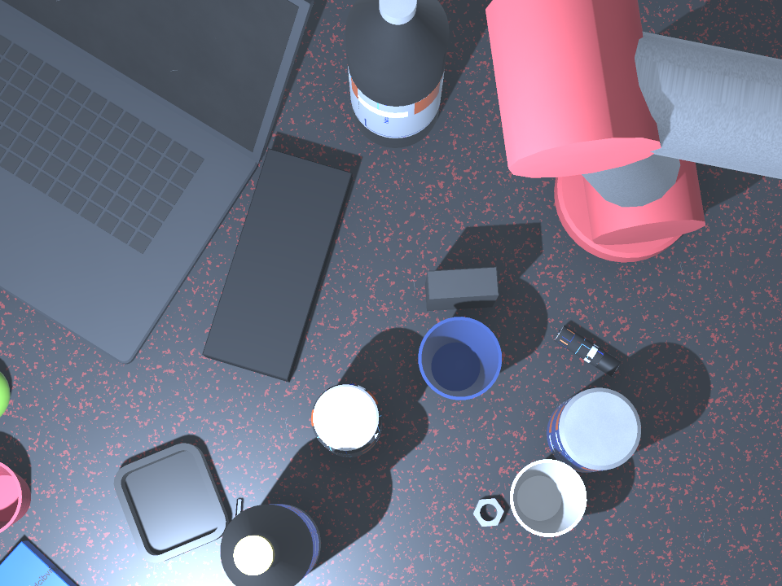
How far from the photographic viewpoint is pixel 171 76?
142.2cm

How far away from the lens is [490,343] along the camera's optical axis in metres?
1.364

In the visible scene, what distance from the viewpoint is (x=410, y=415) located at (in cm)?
142.7

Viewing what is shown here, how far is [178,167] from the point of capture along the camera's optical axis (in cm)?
144.8

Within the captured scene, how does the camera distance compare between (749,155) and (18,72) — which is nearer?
(749,155)

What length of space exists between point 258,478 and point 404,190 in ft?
1.041

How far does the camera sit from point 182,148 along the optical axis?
1450mm

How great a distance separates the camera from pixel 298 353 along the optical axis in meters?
1.433

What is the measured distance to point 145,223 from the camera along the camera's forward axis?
1439 millimetres

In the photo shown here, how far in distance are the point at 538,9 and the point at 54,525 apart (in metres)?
0.734

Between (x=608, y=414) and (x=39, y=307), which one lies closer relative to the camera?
(x=608, y=414)

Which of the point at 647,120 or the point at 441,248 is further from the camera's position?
the point at 441,248

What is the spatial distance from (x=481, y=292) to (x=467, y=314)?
88 mm

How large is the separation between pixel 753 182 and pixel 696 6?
0.189 m

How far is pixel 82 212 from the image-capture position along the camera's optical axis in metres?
1.441

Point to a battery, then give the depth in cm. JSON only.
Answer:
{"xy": [587, 351], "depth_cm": 141.8}

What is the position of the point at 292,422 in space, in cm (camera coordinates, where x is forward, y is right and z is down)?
(142.5, -9.6, 12.5)

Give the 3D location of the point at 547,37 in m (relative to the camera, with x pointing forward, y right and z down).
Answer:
(0.965, 0.103, -0.168)
